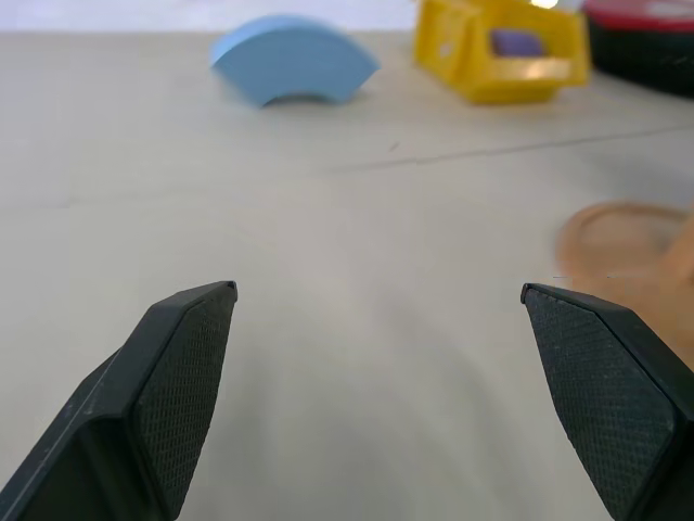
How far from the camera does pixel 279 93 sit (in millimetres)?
340

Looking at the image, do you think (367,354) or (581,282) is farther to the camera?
(581,282)

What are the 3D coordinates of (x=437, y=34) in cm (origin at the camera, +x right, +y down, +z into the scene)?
(9.2, -23.2, 43.3)

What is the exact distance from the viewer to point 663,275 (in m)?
0.214

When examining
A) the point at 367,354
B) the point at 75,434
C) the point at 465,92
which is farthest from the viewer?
the point at 465,92

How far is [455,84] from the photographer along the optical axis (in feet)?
1.363

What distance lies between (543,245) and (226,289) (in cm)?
20.4

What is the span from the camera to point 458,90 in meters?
0.414

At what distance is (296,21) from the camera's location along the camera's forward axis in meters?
0.312

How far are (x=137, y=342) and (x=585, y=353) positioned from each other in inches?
3.03

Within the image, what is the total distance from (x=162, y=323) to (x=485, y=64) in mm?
385

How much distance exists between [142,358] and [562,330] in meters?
0.077

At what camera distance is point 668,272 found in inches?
8.32

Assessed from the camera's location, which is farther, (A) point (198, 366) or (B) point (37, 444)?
(A) point (198, 366)

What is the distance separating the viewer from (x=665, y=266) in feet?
0.696

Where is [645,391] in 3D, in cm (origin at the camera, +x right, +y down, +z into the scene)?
(4.4, 1.9, 6.2)

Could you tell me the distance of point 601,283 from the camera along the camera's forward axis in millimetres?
213

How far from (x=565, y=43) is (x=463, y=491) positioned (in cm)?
43.8

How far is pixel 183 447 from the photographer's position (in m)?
0.070

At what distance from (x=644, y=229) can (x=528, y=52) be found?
260 millimetres

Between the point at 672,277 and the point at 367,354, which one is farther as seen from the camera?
the point at 672,277

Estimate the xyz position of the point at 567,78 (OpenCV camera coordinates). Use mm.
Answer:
(205, -171, 395)

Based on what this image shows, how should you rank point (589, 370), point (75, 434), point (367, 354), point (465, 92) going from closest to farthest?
point (75, 434) < point (589, 370) < point (367, 354) < point (465, 92)
